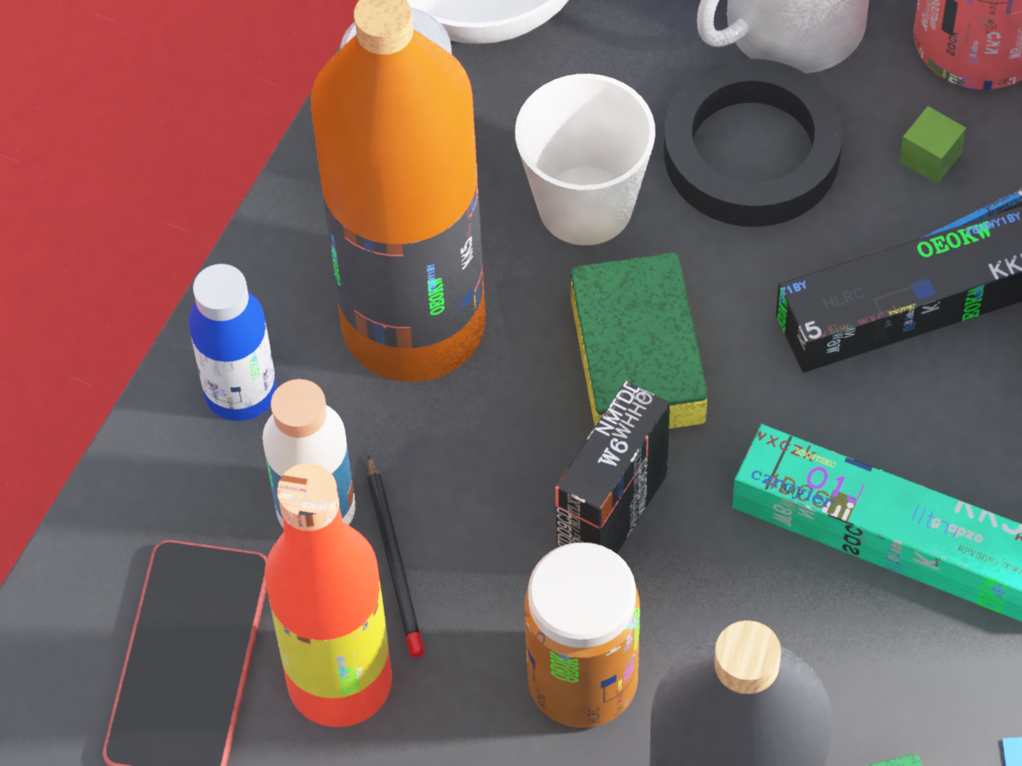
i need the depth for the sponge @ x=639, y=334 About 6.1ft
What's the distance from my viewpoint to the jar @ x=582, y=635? About 5.5ft
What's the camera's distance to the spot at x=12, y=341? About 8.8ft
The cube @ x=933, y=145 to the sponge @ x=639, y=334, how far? About 0.8ft
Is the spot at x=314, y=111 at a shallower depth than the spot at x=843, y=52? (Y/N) Y
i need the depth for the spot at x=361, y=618 About 5.5ft
